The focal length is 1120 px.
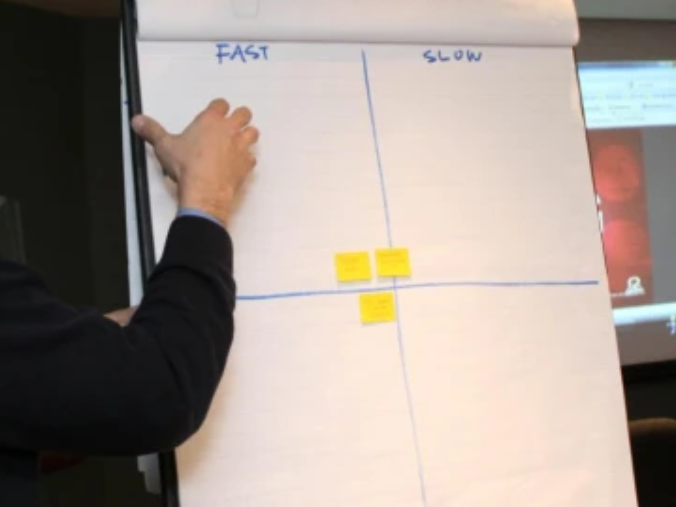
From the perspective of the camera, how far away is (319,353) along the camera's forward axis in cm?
141

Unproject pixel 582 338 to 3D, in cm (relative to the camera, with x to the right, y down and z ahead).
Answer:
(34, 12, 160)

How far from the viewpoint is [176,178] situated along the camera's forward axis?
1304 millimetres

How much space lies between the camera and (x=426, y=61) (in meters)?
1.52

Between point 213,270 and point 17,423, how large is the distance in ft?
0.87

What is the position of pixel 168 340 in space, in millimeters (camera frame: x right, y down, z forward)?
(-170, 86, 1131)

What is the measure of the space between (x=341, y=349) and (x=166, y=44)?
1.44 ft

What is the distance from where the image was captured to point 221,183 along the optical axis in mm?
1292

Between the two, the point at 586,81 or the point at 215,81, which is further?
the point at 586,81

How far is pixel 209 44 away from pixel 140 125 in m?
0.15

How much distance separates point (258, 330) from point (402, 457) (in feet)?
0.81

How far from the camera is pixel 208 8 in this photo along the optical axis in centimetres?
138

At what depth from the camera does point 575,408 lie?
1.58m

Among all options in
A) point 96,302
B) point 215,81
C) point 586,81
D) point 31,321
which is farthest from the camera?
point 586,81

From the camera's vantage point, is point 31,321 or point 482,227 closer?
point 31,321

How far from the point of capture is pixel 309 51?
1.45m

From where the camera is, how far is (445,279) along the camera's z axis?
1.49 m

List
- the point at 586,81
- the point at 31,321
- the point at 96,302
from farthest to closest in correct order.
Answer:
the point at 586,81 > the point at 96,302 > the point at 31,321

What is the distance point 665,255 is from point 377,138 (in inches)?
142

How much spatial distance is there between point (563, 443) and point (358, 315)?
35 centimetres

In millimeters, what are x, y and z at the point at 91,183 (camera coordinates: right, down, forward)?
(-852, -240, 3842)

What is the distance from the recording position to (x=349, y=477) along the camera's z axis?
1.41m

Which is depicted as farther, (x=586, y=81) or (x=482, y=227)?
(x=586, y=81)
